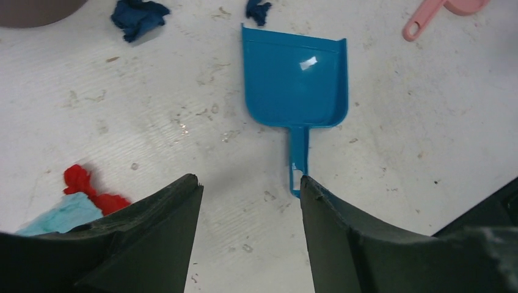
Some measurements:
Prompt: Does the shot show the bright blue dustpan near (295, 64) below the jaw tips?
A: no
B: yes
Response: A

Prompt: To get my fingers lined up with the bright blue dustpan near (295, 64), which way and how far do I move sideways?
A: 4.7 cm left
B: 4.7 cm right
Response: B

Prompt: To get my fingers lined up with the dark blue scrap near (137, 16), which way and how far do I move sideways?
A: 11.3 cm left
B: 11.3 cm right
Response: A

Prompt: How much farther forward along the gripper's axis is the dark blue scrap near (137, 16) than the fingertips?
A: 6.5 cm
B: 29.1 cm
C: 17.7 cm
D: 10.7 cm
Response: C

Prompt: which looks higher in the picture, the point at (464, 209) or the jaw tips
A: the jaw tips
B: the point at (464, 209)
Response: A

